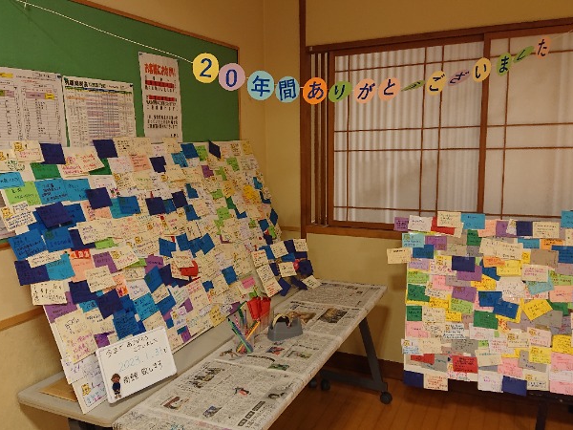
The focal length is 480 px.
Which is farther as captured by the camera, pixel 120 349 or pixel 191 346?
pixel 191 346

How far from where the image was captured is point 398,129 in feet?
10.6

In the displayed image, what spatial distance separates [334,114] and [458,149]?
86cm

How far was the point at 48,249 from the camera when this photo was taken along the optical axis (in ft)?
5.58

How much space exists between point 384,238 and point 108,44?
6.64 feet

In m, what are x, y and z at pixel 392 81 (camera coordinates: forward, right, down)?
(2.44, 0.53, -0.67)

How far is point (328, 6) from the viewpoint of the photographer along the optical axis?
3.23 meters

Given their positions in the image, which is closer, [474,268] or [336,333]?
[336,333]

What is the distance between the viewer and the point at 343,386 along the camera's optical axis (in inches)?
127

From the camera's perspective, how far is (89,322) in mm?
1748

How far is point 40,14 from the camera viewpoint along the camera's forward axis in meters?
1.82

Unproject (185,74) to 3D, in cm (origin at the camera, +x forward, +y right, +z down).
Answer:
(265, -56, -78)

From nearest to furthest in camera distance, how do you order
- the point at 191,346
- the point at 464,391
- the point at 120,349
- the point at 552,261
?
the point at 120,349 < the point at 191,346 < the point at 552,261 < the point at 464,391

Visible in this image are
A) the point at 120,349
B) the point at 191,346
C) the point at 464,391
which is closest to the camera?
the point at 120,349

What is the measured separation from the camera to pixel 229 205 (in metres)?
2.84

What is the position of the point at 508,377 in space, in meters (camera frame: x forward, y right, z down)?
(2.67, 1.20, 0.88)

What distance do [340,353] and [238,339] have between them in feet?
4.94

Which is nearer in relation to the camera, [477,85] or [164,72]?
[164,72]

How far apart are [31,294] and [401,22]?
259 cm

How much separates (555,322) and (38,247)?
249cm

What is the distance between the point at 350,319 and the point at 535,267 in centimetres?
103

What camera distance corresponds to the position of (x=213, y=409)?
5.37 ft

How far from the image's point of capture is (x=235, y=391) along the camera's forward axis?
175 centimetres
